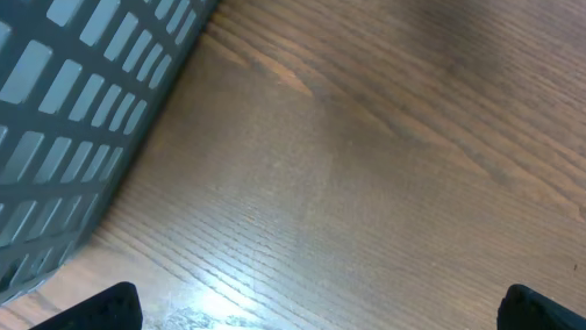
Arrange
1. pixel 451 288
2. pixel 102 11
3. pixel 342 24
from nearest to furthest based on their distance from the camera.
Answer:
pixel 102 11 < pixel 451 288 < pixel 342 24

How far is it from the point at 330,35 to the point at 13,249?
26.2 cm

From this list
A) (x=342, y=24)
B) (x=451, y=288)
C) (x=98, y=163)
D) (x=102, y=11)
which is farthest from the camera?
(x=342, y=24)

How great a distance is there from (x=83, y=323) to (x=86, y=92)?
0.150 m

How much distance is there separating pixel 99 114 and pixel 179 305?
17.1 centimetres

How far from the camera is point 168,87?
305 mm

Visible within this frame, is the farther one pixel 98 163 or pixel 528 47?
pixel 528 47

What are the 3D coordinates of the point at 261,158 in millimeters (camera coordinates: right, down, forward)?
(-26, -5, 316)

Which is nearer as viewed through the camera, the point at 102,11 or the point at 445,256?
the point at 102,11

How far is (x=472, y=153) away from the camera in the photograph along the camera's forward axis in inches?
12.03

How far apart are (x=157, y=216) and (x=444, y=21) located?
0.957 ft

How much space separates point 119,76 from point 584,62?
35.9 cm

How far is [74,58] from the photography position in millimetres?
176

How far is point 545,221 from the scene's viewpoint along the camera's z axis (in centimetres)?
29.8

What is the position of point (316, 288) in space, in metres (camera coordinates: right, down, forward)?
(0.020, 0.101, 0.305)

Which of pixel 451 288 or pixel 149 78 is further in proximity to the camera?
pixel 451 288

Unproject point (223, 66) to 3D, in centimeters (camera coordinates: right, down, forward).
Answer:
(-5.7, -8.2, 32.3)

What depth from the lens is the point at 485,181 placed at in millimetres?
303

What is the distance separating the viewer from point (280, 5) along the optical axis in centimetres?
32.4

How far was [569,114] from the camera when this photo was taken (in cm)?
30.3

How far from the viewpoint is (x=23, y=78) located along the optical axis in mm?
154

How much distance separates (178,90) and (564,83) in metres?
0.327

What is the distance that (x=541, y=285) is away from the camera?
0.966ft
